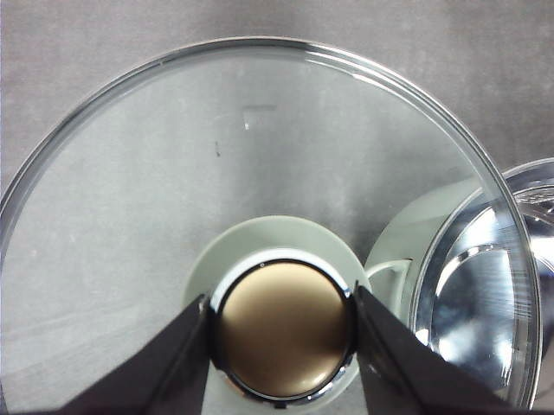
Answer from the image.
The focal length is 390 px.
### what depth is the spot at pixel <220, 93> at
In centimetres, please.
approx. 39.7cm

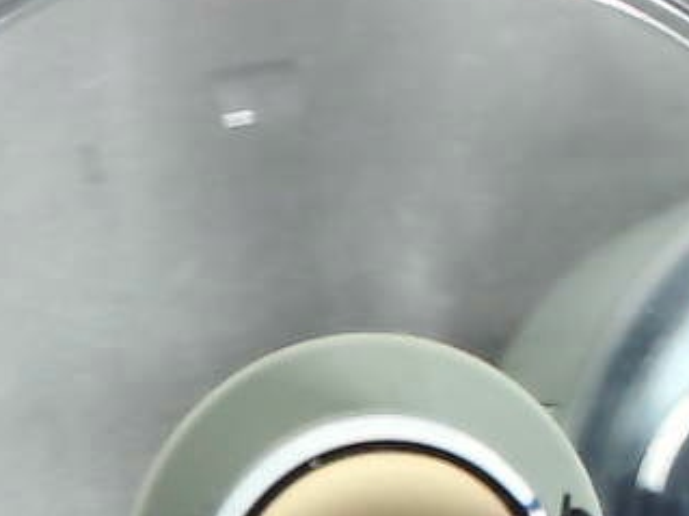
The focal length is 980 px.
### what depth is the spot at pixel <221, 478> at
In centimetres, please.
approx. 13.0cm

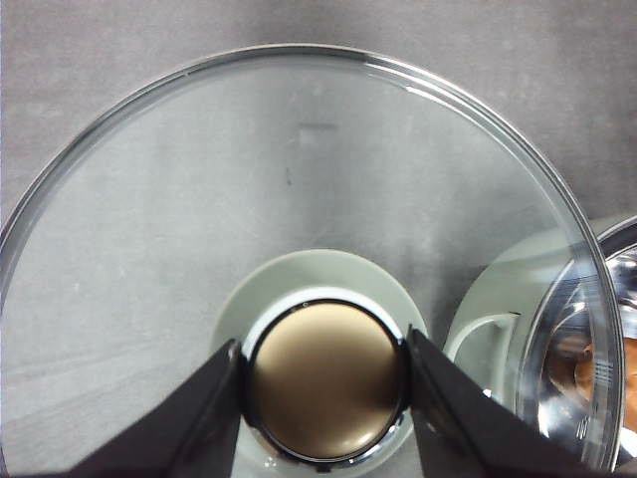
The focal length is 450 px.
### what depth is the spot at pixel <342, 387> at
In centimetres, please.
approx. 11.3cm

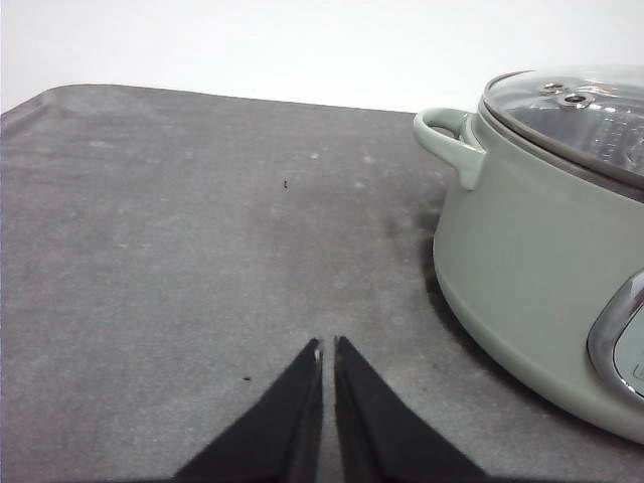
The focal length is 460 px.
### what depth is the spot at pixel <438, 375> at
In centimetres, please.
approx. 27.2cm

